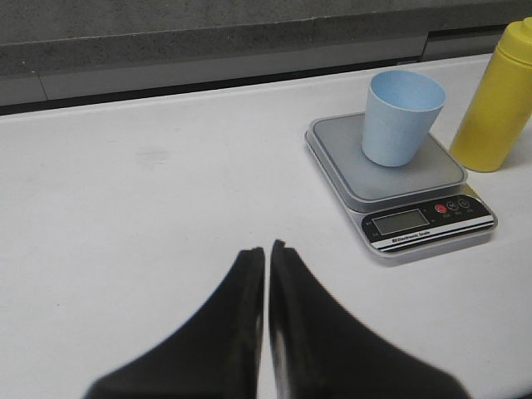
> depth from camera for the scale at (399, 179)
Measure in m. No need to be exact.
approximately 0.44 metres
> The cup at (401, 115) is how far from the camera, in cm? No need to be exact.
approximately 39 centimetres
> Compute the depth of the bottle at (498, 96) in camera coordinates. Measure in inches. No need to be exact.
approximately 18 inches
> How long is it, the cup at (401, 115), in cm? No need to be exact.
approximately 10 centimetres
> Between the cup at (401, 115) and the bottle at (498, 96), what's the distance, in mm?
approximately 155 millimetres
